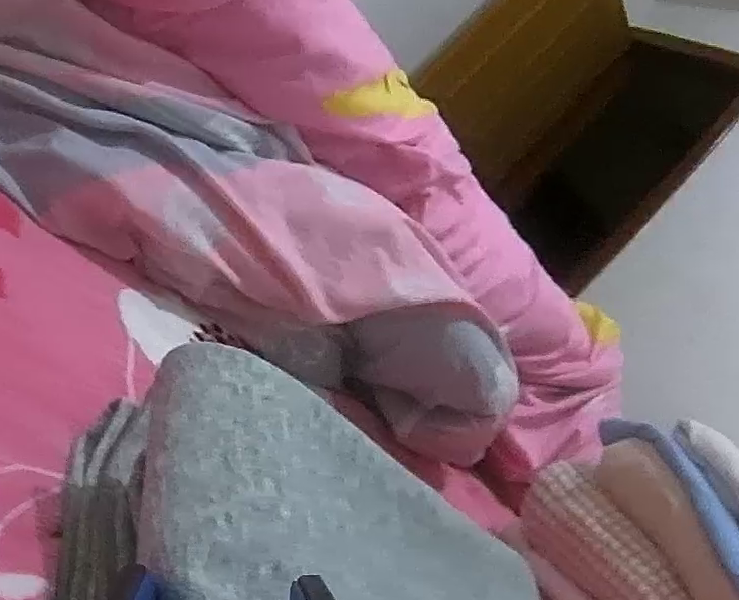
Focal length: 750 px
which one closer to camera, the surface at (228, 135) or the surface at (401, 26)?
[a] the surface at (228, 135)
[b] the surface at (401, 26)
[a]
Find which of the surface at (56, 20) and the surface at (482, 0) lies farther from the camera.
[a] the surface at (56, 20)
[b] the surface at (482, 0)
[b]
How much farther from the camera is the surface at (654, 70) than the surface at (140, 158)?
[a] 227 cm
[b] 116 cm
[a]
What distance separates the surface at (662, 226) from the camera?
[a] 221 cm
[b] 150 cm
[a]
